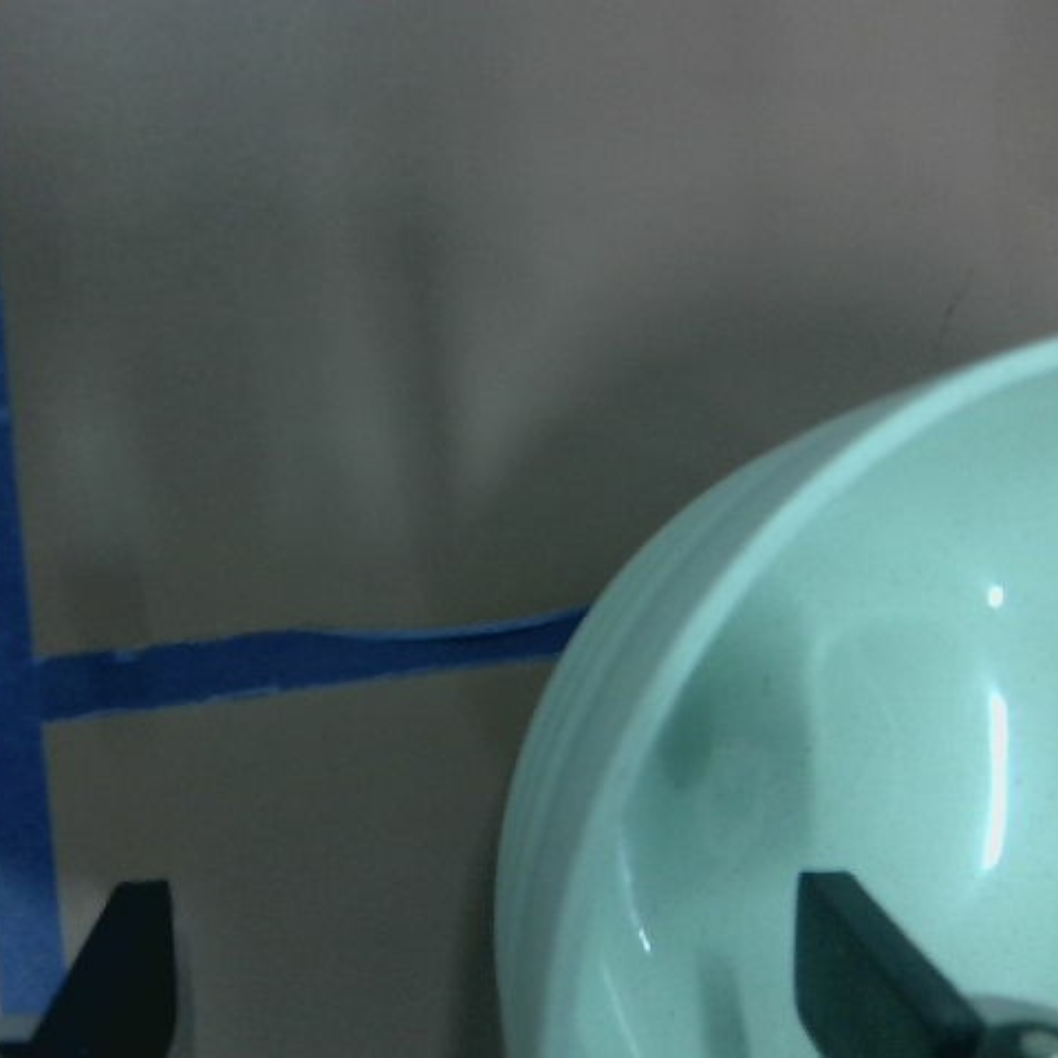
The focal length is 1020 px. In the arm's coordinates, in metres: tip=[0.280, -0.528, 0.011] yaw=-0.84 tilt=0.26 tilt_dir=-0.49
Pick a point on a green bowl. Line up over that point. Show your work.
Green bowl: pixel (836, 673)
Spot straight below the gripper: (453, 871)
Error right in the picture ≈ 0.068 m
Error up in the picture ≈ 0.031 m
Picture right, in the arm's axes = (cos(yaw), sin(yaw)) = (cos(-0.84), sin(-0.84)) = (0.667, -0.745)
Picture up, in the arm's axes = (-sin(yaw), cos(yaw)) = (0.745, 0.667)
Move = error right · picture right + error up · picture up = 0.068 · (0.667, -0.745) + 0.031 · (0.745, 0.667) = (0.068, -0.030) m
Target = tip + move = (0.280, -0.528) + (0.068, -0.030) = (0.348, -0.558) m
Distance to move = √(0.068² + (-0.030)²) = 0.074 m
Lined up to begin with (within 0.02 m)? 0.074 ≥ 0.02, so no
